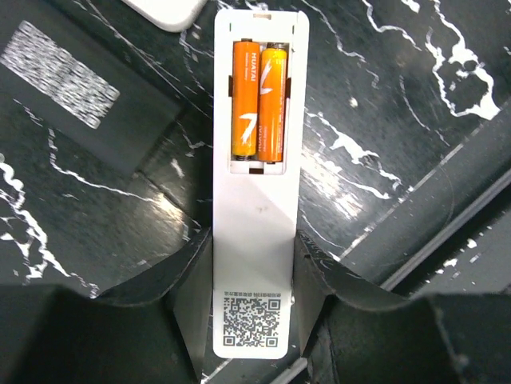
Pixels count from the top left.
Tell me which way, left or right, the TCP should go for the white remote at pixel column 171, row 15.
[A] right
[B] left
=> [B] left
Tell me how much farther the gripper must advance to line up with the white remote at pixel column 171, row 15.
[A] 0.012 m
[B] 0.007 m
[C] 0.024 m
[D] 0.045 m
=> [D] 0.045 m
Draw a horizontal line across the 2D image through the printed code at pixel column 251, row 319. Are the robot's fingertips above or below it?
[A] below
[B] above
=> [B] above
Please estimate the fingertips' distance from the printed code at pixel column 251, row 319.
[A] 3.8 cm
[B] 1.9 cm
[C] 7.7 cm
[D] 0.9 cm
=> [A] 3.8 cm
